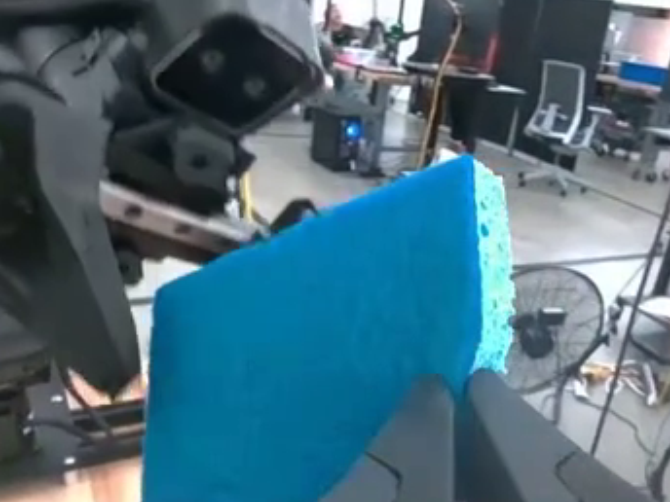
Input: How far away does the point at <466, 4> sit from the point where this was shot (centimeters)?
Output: The camera is 480.2cm from the point at <466, 4>.
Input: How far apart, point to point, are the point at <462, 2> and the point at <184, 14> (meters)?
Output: Approximately 5.039m.
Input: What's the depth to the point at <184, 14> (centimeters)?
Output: 21.7cm, roughly.
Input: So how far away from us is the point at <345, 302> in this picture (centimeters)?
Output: Close to 12.9cm.
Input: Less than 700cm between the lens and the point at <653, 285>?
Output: Yes.
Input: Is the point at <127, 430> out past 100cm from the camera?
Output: No.
